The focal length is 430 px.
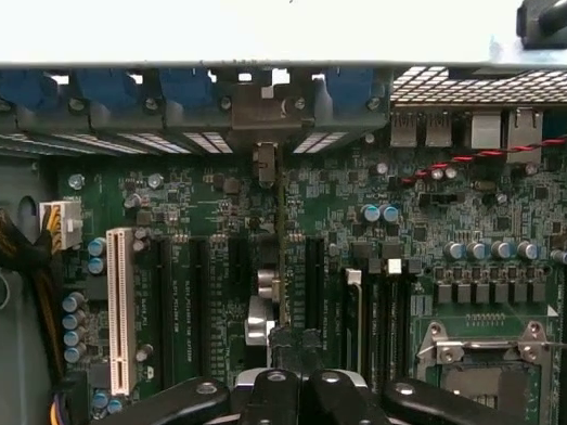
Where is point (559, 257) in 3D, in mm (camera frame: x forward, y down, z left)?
(233, 24, -150)

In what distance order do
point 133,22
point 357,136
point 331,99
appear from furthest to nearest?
point 357,136
point 331,99
point 133,22

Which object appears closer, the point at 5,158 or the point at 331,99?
the point at 331,99

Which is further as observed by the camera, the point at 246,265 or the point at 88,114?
the point at 246,265

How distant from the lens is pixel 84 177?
0.221 meters

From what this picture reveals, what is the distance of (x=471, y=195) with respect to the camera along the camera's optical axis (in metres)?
0.233

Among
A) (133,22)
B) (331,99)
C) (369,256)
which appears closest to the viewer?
(133,22)

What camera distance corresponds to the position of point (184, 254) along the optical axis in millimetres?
227

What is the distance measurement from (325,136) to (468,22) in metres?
0.069

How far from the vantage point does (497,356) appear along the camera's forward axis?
23.7 centimetres

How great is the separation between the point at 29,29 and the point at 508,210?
234 mm

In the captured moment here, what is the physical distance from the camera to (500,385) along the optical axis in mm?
238

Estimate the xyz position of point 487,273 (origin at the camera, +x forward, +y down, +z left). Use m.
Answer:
(0.234, 0.033, -0.111)

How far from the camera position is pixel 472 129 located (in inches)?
7.96

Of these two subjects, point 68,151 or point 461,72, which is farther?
point 68,151

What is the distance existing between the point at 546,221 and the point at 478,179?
0.148ft

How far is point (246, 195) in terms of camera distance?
22.7 centimetres

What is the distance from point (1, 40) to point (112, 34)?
0.020m

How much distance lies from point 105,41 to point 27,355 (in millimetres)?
189

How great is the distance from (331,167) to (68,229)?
13.6 centimetres

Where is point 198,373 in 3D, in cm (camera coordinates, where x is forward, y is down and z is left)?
(23.0, 8.8, 4.6)

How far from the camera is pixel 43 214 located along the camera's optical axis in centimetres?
19.8

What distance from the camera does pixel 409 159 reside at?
0.229 metres
